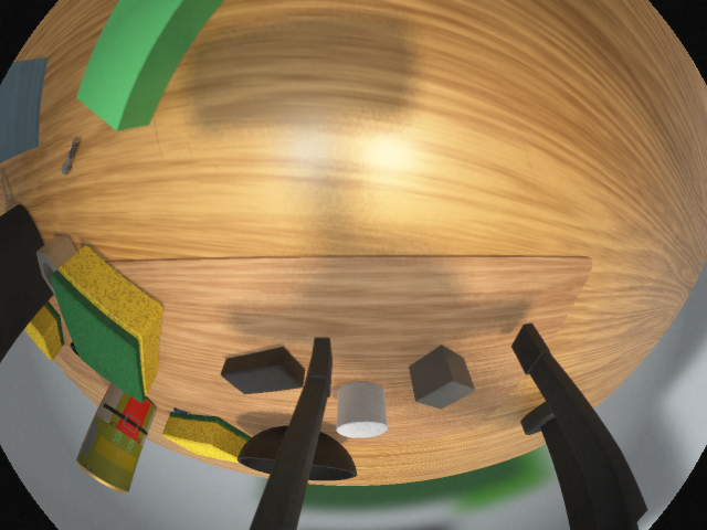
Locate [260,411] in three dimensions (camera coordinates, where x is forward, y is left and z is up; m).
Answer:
(0.161, 0.074, -0.115)

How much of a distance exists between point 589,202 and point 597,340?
0.166 m

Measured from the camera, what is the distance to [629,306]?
0.121m

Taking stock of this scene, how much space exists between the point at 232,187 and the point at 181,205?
2.5cm

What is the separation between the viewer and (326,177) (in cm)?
7.4

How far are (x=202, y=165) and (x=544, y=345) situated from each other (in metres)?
0.158

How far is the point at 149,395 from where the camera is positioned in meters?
0.175

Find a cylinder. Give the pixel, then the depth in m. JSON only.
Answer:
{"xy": [361, 410], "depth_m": 0.116}

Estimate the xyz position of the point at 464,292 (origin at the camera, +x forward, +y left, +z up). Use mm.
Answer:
(98, -47, -12)

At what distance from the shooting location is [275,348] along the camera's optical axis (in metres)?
0.114

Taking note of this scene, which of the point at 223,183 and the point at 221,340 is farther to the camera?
the point at 221,340

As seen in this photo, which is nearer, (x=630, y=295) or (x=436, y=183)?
(x=436, y=183)

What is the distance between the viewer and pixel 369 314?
10.3cm

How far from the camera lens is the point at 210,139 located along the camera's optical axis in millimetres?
64

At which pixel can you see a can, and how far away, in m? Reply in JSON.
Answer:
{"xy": [134, 424], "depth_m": 0.143}

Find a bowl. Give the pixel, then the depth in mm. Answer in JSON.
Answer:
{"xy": [323, 457], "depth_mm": 138}

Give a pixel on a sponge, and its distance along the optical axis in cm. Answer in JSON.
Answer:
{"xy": [109, 321], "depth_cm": 7.1}

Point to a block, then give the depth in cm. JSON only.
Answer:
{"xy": [440, 378], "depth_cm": 10.4}

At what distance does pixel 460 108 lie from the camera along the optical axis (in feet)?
0.201

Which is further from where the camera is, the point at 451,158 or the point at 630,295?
the point at 630,295

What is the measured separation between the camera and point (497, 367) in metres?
0.134

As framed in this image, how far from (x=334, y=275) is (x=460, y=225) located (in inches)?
1.98
